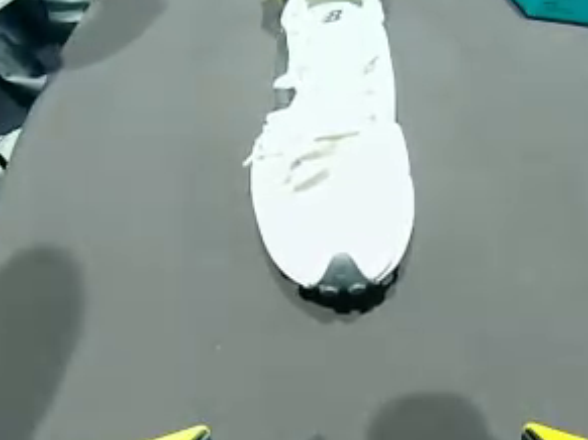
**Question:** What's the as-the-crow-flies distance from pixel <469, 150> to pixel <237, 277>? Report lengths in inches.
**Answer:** about 8.1in

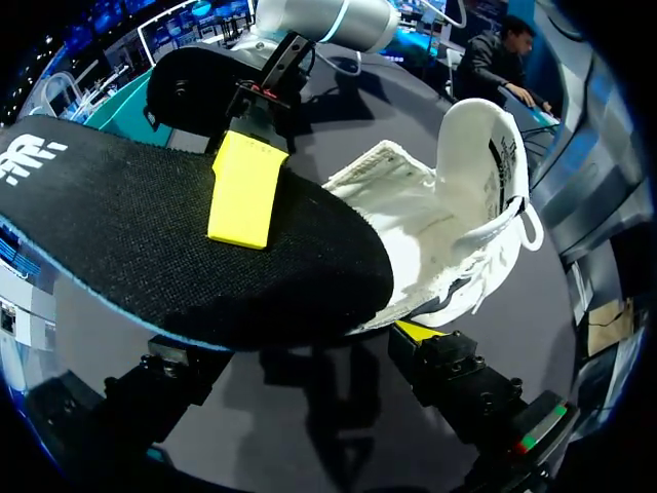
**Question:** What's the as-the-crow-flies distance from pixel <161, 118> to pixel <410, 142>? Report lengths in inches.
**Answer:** about 12.1in

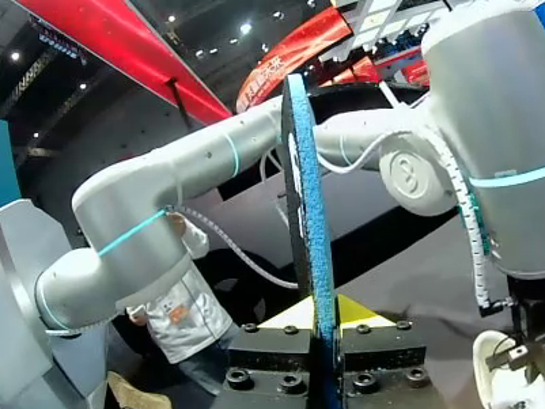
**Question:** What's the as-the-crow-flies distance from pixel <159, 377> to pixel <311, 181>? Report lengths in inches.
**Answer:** about 139.0in

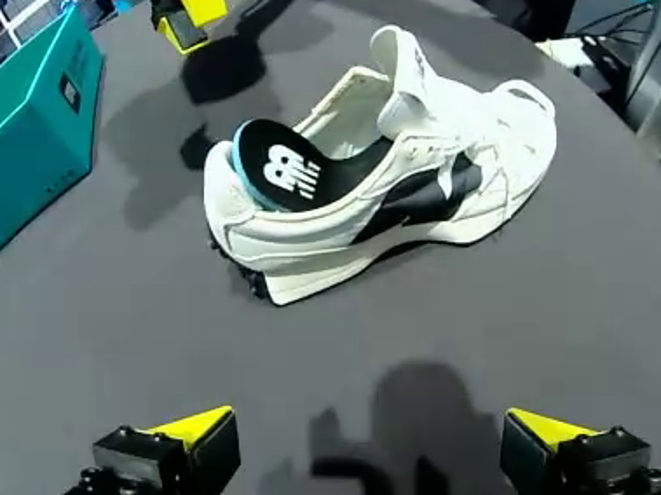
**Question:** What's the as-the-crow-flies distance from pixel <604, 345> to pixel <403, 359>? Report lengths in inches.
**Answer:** about 6.4in

